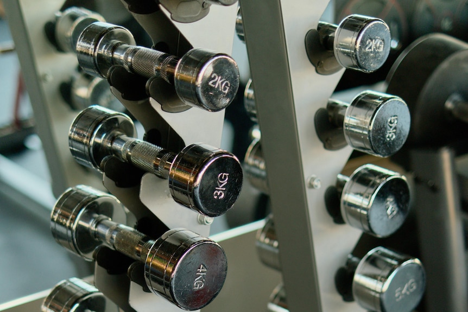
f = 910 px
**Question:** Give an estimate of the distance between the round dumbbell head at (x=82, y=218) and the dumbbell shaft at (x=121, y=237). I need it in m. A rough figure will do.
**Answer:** Roughly 0.07 m in a straight line.

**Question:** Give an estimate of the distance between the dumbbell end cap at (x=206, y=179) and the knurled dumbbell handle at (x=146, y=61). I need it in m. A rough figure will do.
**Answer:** Roughly 0.16 m in a straight line.

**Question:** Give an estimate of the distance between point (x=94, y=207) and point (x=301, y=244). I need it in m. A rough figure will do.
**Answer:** Roughly 0.28 m in a straight line.

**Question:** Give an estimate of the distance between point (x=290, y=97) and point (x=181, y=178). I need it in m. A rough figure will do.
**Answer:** Roughly 0.21 m in a straight line.

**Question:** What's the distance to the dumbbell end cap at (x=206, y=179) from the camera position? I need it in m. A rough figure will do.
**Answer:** Looks like 1.00 m.

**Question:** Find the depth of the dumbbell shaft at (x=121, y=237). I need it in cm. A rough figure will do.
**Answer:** It's 111 cm away.

